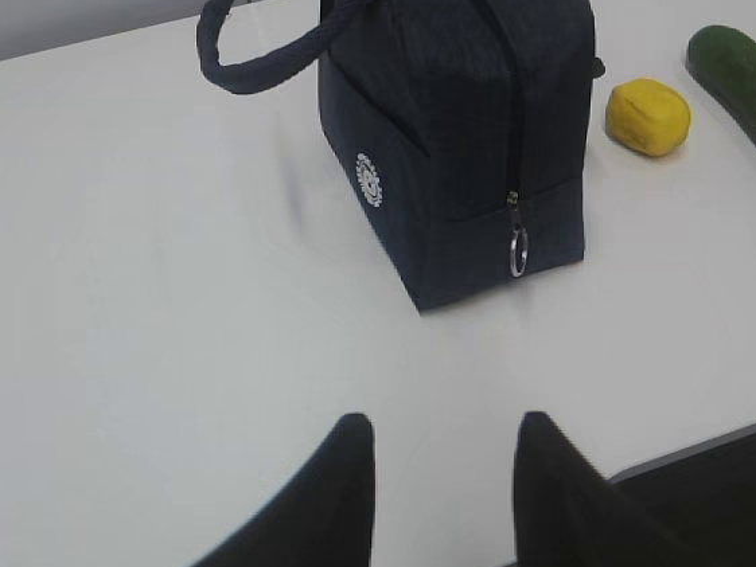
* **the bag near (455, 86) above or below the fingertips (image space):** above
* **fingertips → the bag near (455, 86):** 25.8 centimeters
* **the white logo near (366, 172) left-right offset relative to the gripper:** 4.9 centimeters to the left
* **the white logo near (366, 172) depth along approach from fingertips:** 35.4 centimeters
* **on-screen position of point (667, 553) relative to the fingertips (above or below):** below
